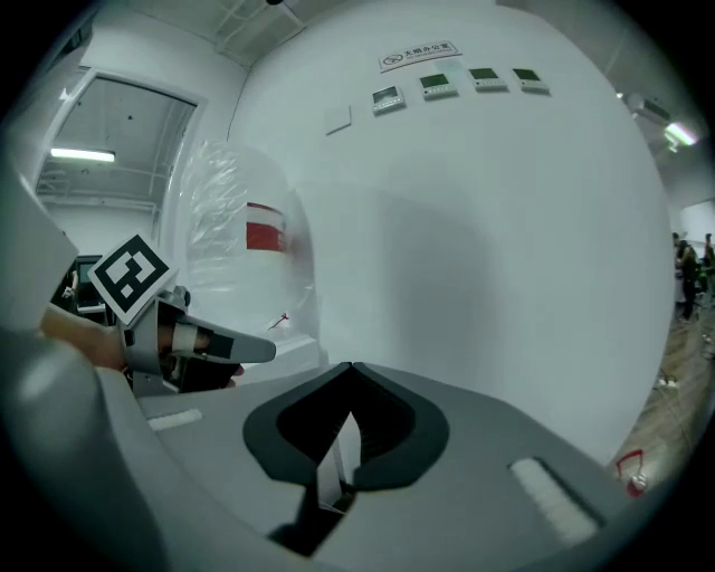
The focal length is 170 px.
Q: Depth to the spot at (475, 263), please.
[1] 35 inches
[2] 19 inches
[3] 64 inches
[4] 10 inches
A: 4
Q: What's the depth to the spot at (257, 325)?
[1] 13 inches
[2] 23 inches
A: 1
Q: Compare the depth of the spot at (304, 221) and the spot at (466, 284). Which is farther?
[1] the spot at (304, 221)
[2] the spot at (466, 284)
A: 1
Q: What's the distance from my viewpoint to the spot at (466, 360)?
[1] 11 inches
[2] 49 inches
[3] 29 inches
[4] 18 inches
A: 1
